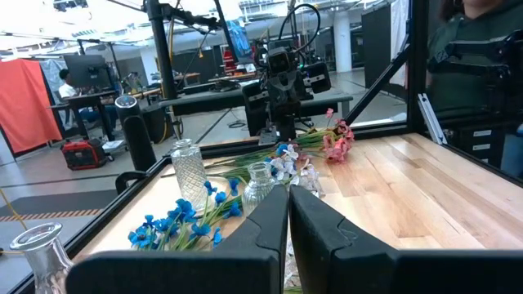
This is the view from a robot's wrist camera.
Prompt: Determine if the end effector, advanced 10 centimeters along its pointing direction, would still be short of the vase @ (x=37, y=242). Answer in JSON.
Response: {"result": false}

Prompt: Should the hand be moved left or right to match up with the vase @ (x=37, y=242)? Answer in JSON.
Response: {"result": "left"}

